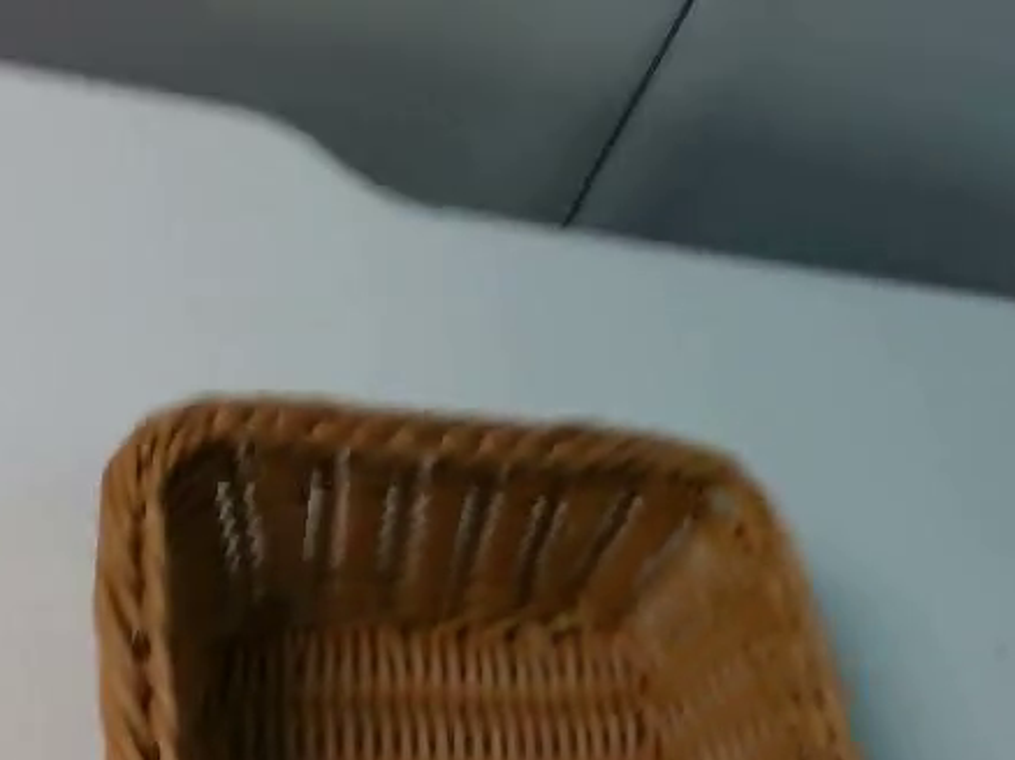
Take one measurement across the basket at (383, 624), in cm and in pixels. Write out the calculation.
Physical span ≈ 20.0 cm
Edges: (107, 756), (853, 756)
Span in the image = 853 - 107 = 746 px
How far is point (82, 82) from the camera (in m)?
0.54
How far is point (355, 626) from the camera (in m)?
0.43
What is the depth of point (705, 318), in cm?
58.1
